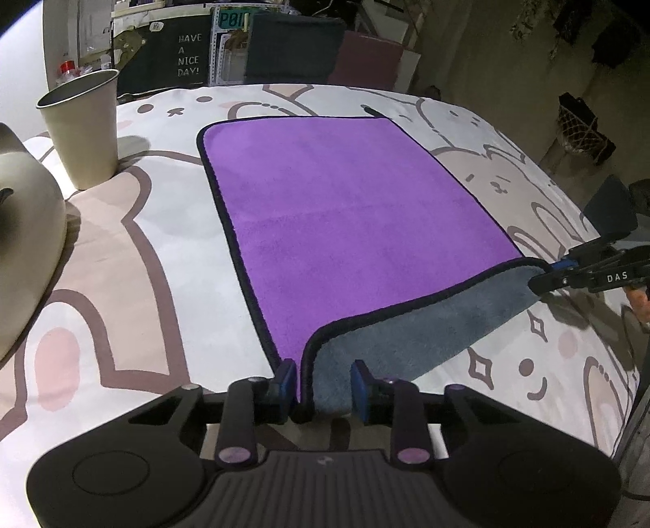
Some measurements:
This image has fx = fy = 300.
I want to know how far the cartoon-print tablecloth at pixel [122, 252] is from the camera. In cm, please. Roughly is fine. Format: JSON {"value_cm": 19}
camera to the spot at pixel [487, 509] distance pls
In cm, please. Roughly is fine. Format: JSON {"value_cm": 4}
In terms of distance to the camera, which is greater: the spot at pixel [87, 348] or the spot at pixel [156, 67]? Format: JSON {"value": "spot at pixel [156, 67]"}
